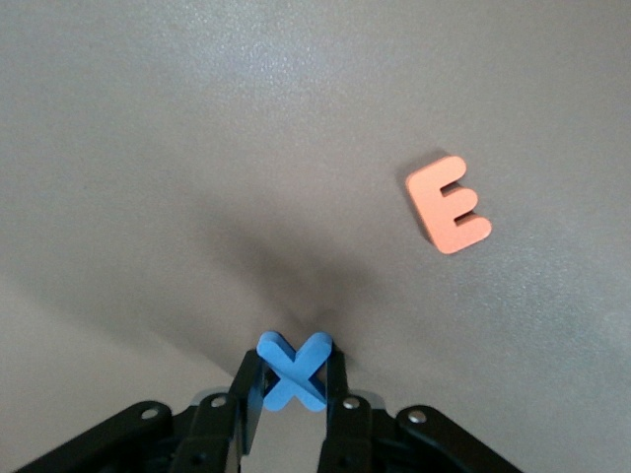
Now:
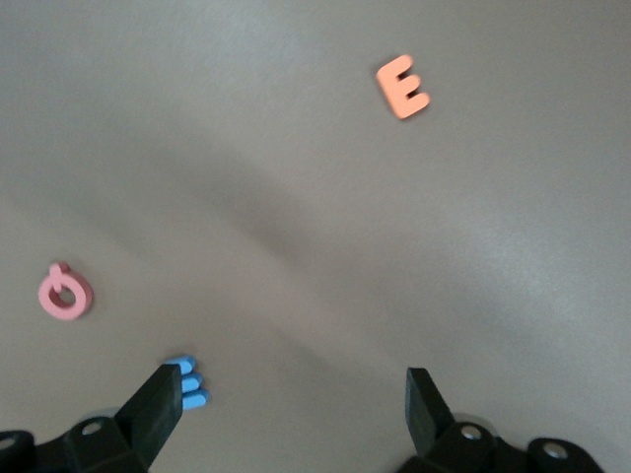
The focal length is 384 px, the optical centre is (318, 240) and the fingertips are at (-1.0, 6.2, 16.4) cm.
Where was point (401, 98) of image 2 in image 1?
[446, 222]
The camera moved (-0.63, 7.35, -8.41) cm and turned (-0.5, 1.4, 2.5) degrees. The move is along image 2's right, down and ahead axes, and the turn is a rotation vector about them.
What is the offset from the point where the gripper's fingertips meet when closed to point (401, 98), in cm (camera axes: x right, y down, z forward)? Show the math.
Same point in image 1: (446, 222)
Lens distortion: small
Without the rotation = (446, 222) rotated by (0.5, -1.4, -2.5) degrees = (435, 213)
Parallax in y = 213 - 98 = 115 px
Pixels from centre = 213 - 240 = -27 px
Depth = (focal length * move down - pixels from centre * move ahead) / parallax = (384 * 7.35 - (-27) * (-8.41)) / 115 = (2822.4 - 227.07) / 115 = 2595.33 / 115 = 22.6 cm
Right of the camera = (x - centre x) * depth / focal length = (401 - 318) * 22.6 / 384 = 4.9 cm
Down from the camera = (y - centre y) * depth / focal length = (98 - 240) * 22.6 / 384 = -8.4 cm
From the fingertips = (right, down, depth) - fingertips = (4.9, -8.4, 22.6) - (-1.0, 6.2, 16.4) = (5.9, -14.6, 6.2) cm
Between the fingers? no
